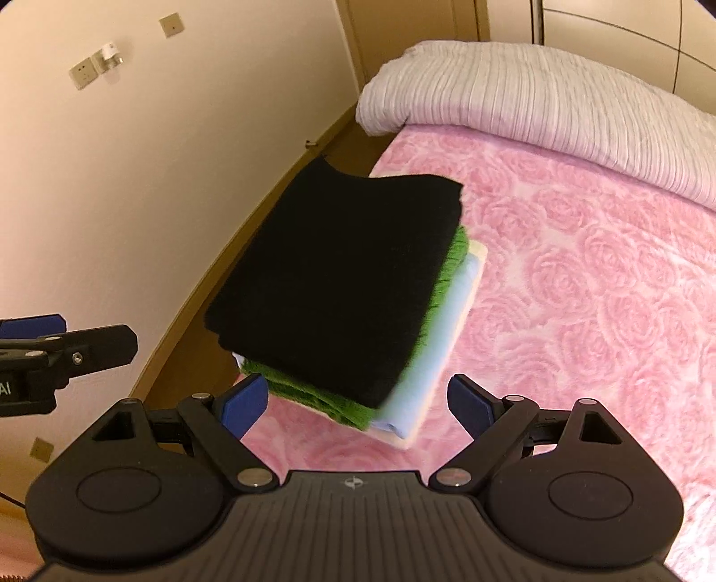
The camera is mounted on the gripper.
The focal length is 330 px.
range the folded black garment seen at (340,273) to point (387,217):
7.9 centimetres
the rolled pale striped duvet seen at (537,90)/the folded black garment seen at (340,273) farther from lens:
the rolled pale striped duvet
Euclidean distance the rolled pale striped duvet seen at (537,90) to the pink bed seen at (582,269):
45.1 centimetres
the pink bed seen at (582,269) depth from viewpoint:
46.1 centimetres
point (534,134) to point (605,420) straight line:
74.5 centimetres
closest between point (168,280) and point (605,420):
point (605,420)
